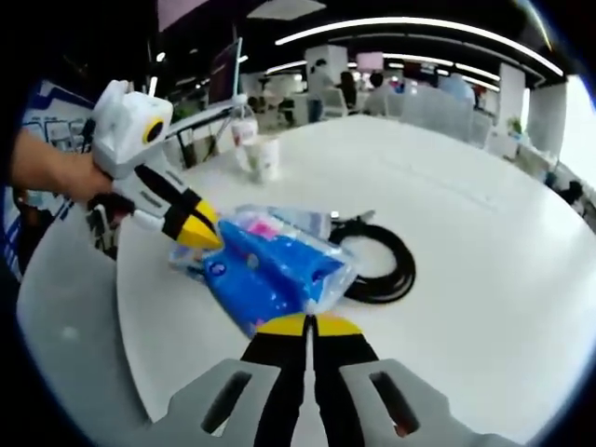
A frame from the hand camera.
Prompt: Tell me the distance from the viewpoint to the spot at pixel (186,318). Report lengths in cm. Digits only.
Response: 17

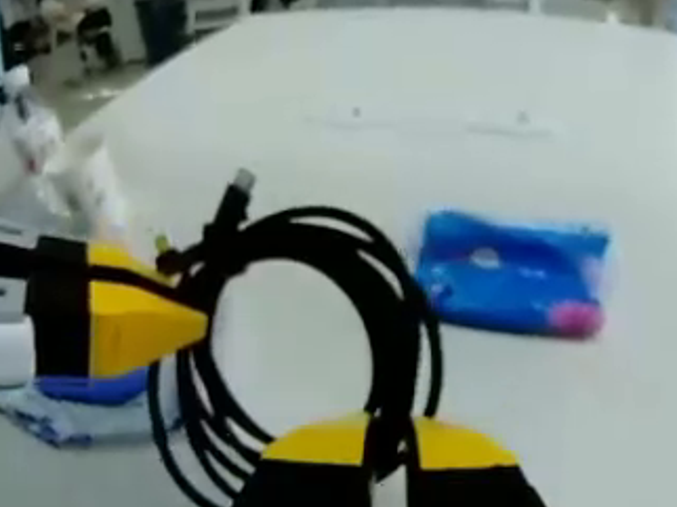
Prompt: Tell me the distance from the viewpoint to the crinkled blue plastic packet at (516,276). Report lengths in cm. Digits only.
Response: 28

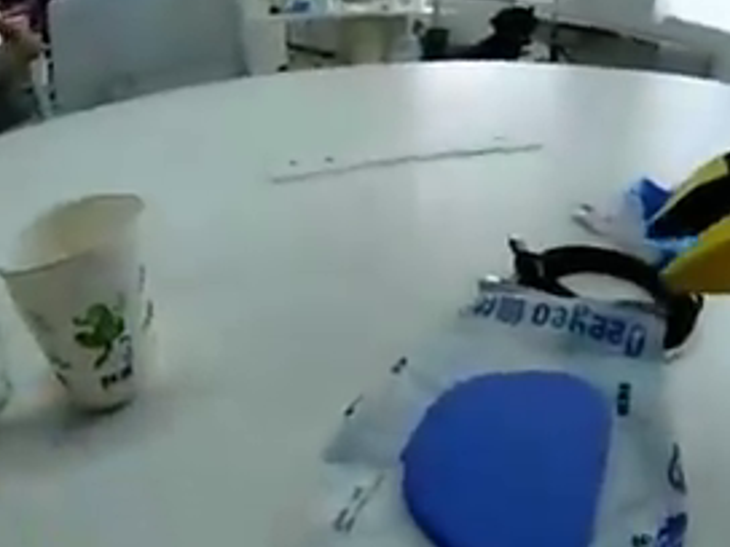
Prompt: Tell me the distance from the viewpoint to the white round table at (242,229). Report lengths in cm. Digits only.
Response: 40

